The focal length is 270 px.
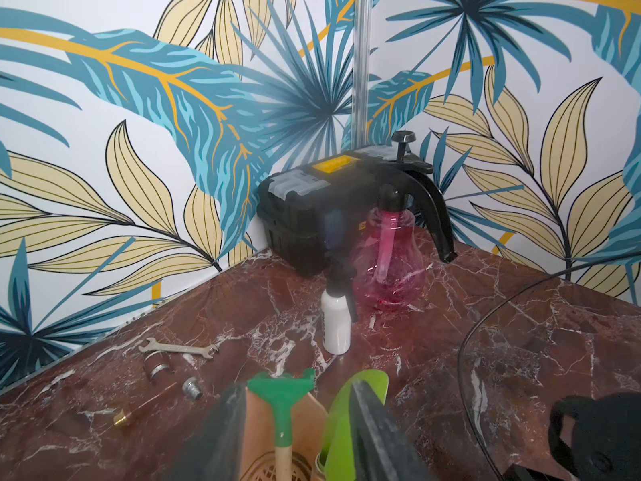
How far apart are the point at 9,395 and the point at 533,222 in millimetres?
1058

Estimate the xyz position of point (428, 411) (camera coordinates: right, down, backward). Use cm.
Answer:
(14.7, 22.3, -39.1)

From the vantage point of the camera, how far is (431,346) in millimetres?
476

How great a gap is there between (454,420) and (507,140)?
549mm

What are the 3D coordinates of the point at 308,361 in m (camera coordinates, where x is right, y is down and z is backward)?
(-0.022, 0.189, -0.451)

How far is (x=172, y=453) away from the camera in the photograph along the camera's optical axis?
33.9cm

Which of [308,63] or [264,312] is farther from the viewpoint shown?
[308,63]

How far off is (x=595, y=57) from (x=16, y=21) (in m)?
0.89

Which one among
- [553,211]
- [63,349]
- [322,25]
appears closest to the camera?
[63,349]

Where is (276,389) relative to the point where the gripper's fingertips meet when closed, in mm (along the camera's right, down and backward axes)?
(-40, 99, -191)

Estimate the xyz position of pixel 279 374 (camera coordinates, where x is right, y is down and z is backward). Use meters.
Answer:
(-0.069, 0.202, -0.430)

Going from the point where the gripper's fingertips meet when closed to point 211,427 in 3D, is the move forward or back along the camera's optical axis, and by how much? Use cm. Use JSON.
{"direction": "back", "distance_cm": 2.6}

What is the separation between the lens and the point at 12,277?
38.8cm

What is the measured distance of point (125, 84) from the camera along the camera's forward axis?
42.5cm

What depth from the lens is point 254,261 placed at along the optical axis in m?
0.67

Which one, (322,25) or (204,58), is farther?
(322,25)

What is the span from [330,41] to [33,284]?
2.657 ft

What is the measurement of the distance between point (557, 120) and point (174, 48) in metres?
0.73

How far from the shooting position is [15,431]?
0.35 m

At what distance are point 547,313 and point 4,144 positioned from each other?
3.012 ft

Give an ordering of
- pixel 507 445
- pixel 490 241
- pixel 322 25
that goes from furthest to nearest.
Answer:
pixel 490 241 > pixel 322 25 > pixel 507 445

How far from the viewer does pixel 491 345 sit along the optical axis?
0.48 metres

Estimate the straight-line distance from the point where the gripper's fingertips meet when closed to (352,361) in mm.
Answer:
387

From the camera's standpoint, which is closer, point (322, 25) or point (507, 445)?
point (507, 445)

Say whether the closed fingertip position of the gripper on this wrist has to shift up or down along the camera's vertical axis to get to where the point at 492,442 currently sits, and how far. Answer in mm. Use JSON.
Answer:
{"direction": "down", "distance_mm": 189}

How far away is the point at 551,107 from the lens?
22.13 inches

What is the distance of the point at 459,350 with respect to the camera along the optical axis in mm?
470
